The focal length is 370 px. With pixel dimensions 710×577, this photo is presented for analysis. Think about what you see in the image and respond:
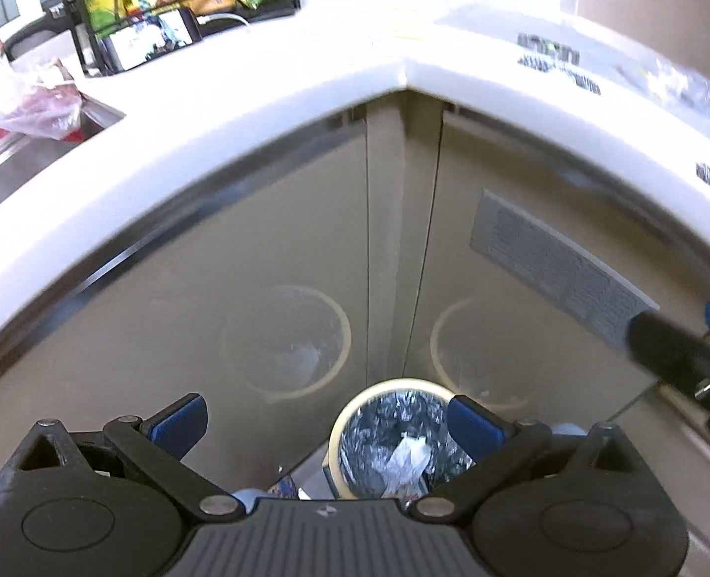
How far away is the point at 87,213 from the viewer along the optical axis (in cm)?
18.4

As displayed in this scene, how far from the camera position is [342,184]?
0.38 metres

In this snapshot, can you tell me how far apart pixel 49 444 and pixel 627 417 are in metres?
0.57

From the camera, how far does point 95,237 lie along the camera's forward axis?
0.643 ft

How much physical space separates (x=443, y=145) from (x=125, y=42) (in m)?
0.51

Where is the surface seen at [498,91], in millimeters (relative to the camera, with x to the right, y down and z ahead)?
(132, -180, 282)

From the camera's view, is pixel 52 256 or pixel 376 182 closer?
pixel 52 256

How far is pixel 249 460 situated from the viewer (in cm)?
60.1

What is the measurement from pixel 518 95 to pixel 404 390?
577 millimetres

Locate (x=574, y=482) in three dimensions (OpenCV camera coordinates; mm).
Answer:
(46, 39, 58)

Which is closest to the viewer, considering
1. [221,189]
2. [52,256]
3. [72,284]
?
[52,256]

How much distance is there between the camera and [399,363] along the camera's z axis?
0.79m

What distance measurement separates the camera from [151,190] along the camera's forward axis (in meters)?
0.21

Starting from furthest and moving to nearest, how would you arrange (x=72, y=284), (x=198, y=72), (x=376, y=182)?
(x=376, y=182), (x=198, y=72), (x=72, y=284)

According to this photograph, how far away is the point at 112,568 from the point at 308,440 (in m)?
0.78

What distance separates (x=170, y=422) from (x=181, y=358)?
264 mm

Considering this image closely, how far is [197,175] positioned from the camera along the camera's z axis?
236mm

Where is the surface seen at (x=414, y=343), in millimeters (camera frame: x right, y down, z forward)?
(115, 105, 699)

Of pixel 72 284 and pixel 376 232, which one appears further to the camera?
pixel 376 232

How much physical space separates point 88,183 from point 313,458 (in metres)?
0.82

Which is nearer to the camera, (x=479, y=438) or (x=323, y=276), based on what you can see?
(x=479, y=438)

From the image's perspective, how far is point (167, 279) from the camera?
27.3 cm

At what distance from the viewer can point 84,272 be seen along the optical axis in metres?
0.21
